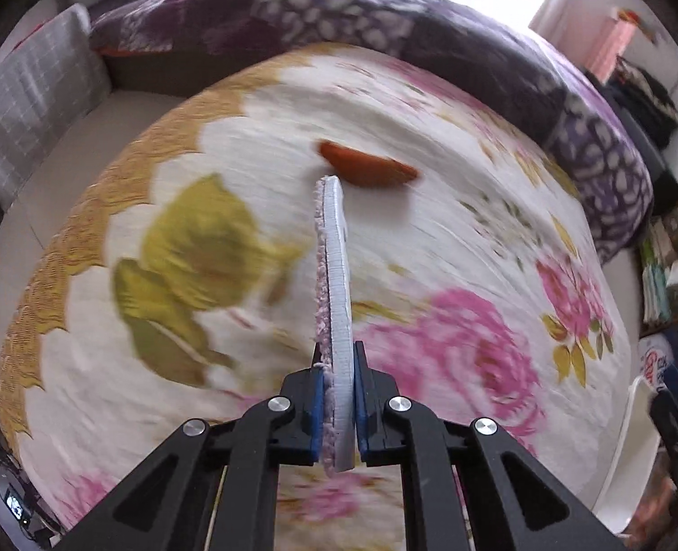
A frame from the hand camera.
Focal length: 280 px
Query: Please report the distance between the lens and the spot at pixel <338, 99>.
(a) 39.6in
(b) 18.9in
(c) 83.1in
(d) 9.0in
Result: (d)
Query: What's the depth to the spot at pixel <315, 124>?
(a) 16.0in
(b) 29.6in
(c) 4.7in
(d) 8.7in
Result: (d)
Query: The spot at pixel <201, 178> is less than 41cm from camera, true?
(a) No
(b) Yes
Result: (b)
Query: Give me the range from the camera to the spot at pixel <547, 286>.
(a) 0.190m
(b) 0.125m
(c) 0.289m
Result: (a)
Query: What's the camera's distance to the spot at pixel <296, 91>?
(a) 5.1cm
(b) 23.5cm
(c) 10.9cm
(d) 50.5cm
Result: (b)
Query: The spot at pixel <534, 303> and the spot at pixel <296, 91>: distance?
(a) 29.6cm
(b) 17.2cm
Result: (a)
